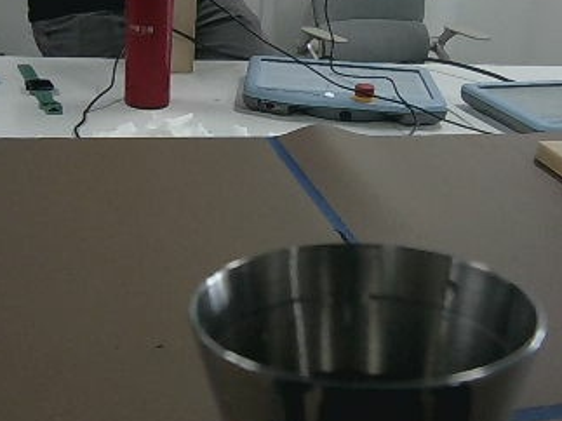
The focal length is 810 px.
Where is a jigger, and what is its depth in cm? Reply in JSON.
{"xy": [367, 385], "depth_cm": 16.5}
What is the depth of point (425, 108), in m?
1.147
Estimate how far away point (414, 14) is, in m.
2.655
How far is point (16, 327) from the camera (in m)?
0.422
